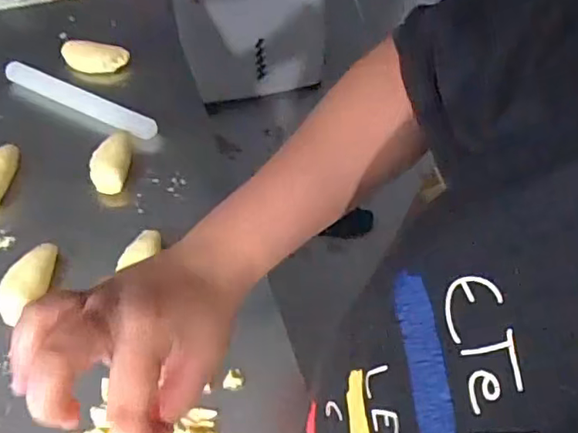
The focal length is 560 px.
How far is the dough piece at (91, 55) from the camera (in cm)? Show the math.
Edges: (60, 52), (129, 63)
Physical span ≈ 9.3 cm
Span in pixels = √((129 − 60)² + (63 − 52)²) = 70 px
Distance = focal length × physical span / span in pixels = 560 × 9.3 / 70 = 74.4 cm
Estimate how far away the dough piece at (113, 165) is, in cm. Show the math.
Edges: (118, 132), (102, 196)
Physical span ≈ 7.6 cm
Span in pixels = √((118 − 102)² + (196 − 132)²) = 66 px
Distance = focal length × physical span / span in pixels = 560 × 7.6 / 66 = 64.5 cm
